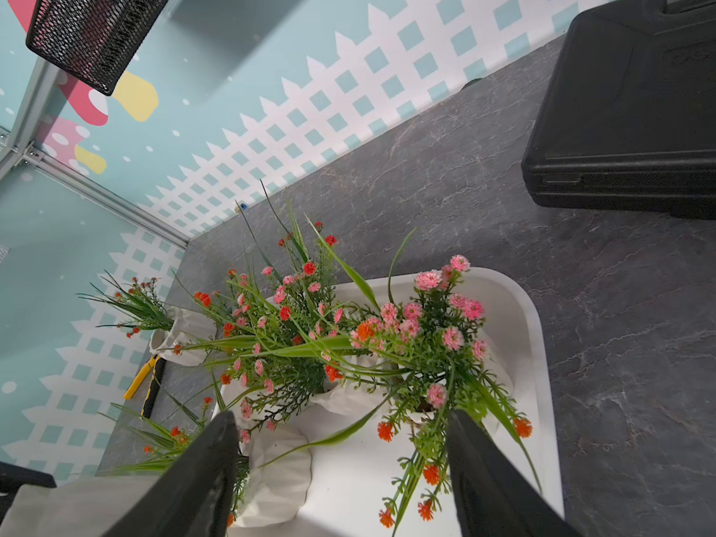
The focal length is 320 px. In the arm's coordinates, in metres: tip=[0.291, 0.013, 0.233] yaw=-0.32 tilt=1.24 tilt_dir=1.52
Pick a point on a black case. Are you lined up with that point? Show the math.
Black case: pixel (674, 121)
Spot straight below the gripper: (530, 496)
Offset right in the picture ≈ 0.174 m
Offset up in the picture ≈ 0.189 m
Picture right, in the arm's axes = (cos(yaw), sin(yaw)) = (cos(-0.32), sin(-0.32)) = (0.949, -0.315)
Picture up, in the arm's axes = (-sin(yaw), cos(yaw)) = (0.315, 0.949)
Move = offset right × picture right + offset up × picture up = 0.174 × (0.949, -0.315) + 0.189 × (0.315, 0.949) = (0.225, 0.125) m
New position = tip + move = (0.291, 0.013) + (0.225, 0.125) = (0.516, 0.138) m
Distance to move = √(0.225² + 0.125²) = 0.257 m
Lined up (within 0.02 m)? 0.257 ≥ 0.02, so no
